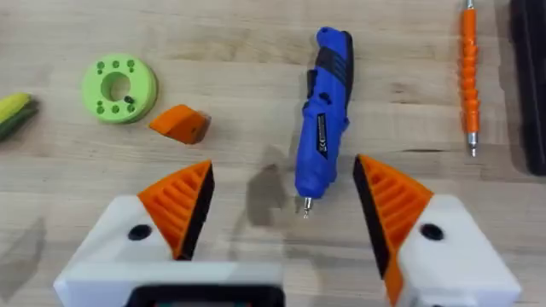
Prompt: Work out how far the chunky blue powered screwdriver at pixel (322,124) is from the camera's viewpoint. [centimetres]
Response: 35.1 cm or so.

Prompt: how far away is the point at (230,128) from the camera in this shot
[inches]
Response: The point at (230,128) sits about 15.7 in away.

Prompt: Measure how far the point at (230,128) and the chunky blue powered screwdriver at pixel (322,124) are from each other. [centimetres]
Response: I get 12.0 cm.

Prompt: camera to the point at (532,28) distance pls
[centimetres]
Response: Somewhere near 35.9 cm.

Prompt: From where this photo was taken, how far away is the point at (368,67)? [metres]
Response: Somewhere near 0.401 m.

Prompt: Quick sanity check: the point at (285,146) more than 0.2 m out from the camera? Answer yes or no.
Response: Yes.

